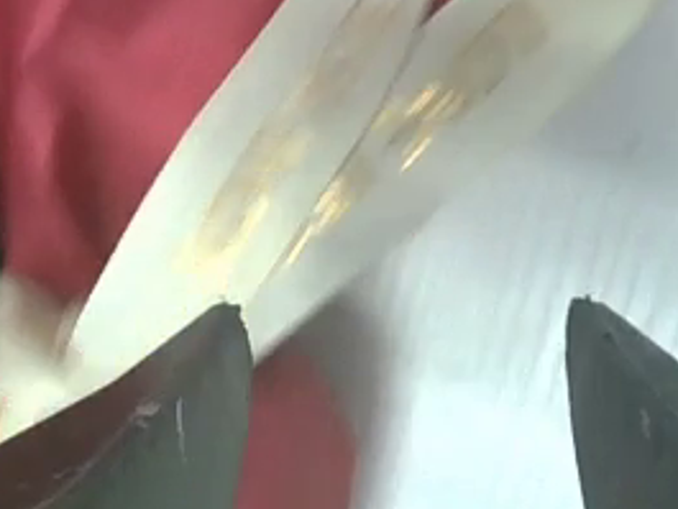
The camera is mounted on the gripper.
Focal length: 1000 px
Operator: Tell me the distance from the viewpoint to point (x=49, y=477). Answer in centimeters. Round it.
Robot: Point (x=49, y=477) appears at a camera distance of 9 cm.
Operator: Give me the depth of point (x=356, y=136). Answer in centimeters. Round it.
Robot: From the lens, point (x=356, y=136) is about 18 cm away.
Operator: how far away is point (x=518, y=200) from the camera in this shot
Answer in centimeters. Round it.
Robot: The depth at point (x=518, y=200) is 23 cm.
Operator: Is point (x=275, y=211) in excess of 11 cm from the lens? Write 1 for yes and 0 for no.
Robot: 1
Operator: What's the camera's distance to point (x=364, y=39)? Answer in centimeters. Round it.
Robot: The distance from the camera to point (x=364, y=39) is 18 cm.
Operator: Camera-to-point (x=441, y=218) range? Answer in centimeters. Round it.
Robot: The distance between the lens and point (x=441, y=218) is 24 cm.
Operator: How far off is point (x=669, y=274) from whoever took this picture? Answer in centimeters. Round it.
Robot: The estimated depth of point (x=669, y=274) from the camera is 22 cm.
